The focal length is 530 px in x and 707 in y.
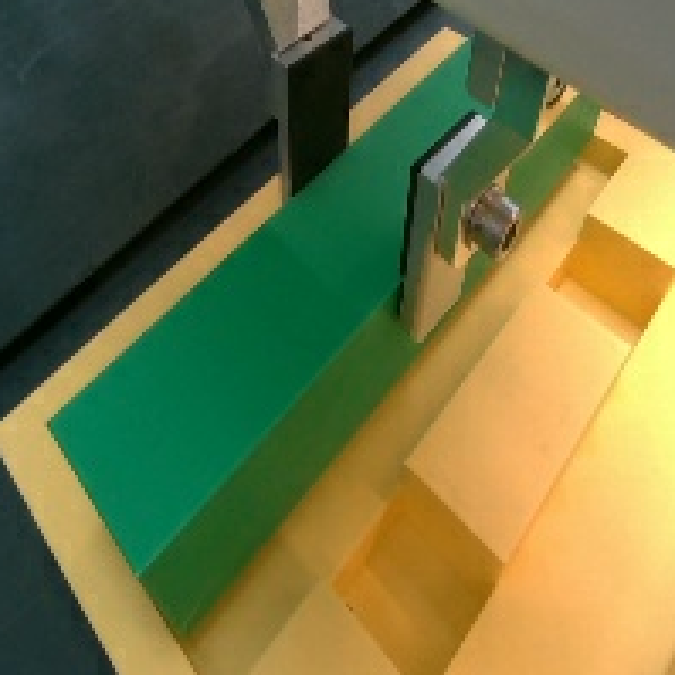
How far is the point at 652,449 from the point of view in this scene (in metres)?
0.157

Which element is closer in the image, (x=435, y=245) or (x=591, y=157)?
(x=435, y=245)

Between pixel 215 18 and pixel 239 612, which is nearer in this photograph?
pixel 239 612

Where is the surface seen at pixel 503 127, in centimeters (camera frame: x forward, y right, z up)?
(11.3, 3.5, 3.3)

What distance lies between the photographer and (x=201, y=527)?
0.108m

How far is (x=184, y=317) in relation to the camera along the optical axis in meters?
0.125

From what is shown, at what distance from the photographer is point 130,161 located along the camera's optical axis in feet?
0.872

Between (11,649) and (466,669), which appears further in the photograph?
(11,649)

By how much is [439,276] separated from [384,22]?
26.3 cm

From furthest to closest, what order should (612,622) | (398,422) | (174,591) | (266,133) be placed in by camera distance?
1. (266,133)
2. (398,422)
3. (612,622)
4. (174,591)

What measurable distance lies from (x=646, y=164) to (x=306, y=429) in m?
0.160

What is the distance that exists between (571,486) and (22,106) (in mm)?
255

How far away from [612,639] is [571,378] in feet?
0.180

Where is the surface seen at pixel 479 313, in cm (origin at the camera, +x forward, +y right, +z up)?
(18.6, 5.0, 0.6)

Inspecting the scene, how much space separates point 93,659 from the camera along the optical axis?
177 millimetres

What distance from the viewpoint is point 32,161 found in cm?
24.3

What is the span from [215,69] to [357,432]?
19.4 cm

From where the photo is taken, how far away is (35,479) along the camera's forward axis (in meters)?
0.151

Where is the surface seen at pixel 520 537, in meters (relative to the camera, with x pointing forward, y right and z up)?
(0.137, 0.047, -0.039)

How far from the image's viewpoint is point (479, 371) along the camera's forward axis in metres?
0.162

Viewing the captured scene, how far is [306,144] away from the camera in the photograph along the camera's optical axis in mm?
143

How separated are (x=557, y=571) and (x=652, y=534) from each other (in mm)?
29

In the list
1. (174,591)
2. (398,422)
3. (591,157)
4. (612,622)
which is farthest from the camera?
(591,157)
